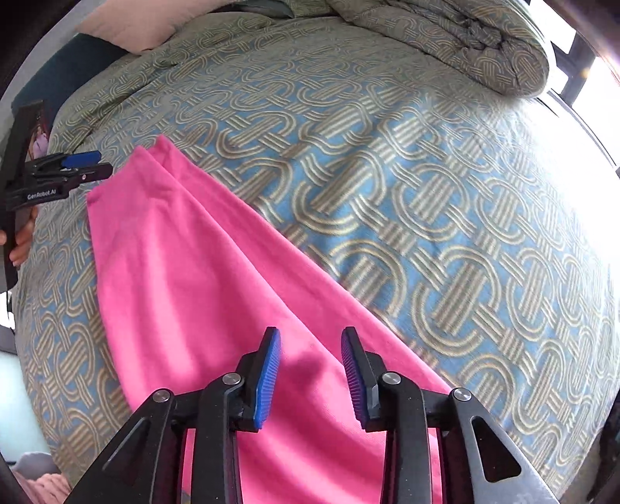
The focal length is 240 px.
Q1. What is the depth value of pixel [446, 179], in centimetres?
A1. 18.8

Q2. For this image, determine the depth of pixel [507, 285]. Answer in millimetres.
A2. 149

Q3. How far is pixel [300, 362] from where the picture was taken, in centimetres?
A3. 13.0

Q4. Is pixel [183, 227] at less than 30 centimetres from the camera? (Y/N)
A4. Y

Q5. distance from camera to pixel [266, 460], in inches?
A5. 4.2

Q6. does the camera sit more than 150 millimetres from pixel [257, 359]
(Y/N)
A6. N

